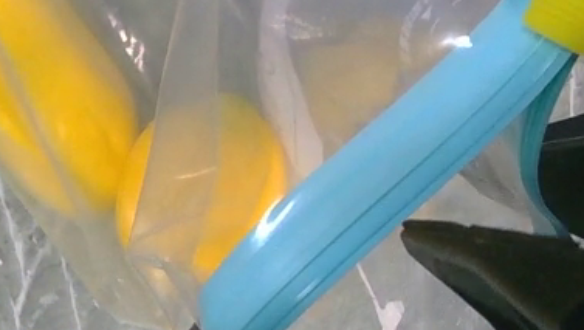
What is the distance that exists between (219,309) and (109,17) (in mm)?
244

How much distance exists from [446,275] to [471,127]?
6.2 cm

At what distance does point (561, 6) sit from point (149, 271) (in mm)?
249

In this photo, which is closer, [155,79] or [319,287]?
[319,287]

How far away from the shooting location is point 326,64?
326 millimetres

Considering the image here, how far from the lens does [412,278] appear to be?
0.341 m

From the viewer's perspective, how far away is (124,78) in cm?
30.2

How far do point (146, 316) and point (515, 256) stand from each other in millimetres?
237

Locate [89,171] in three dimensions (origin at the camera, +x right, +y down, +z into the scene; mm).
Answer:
(-86, 3, 281)

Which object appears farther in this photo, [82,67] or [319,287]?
[82,67]

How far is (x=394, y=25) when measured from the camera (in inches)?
12.91

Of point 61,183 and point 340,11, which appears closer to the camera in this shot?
point 61,183

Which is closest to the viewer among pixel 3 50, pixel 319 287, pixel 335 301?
pixel 319 287

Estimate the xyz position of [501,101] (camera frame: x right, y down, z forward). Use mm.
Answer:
(28, -8, 94)

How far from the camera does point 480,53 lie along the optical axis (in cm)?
9.5

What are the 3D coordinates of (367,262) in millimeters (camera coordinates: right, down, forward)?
(38, 50, 338)

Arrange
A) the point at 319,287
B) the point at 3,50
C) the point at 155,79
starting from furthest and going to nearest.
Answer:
the point at 155,79 > the point at 3,50 > the point at 319,287

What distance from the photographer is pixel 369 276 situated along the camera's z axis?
339 mm

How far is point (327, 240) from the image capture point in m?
0.094

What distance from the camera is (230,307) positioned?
0.315ft

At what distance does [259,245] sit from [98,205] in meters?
0.210

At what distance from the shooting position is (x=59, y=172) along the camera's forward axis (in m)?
0.284

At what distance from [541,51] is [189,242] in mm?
213
